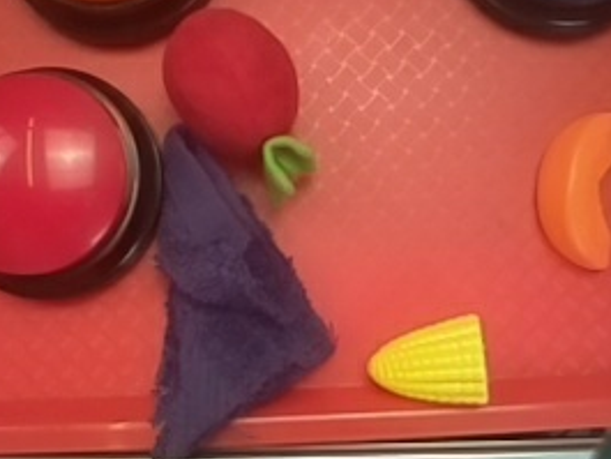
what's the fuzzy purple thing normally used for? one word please cleaning
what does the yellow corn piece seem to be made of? it looks like it's made of plastic.
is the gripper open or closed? can't tell, its fingers aren't clearly in view
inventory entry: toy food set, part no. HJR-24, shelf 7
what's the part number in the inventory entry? HJR-24
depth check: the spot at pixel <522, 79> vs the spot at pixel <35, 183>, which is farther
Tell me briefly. It's the spot at pixel <522, 79>.
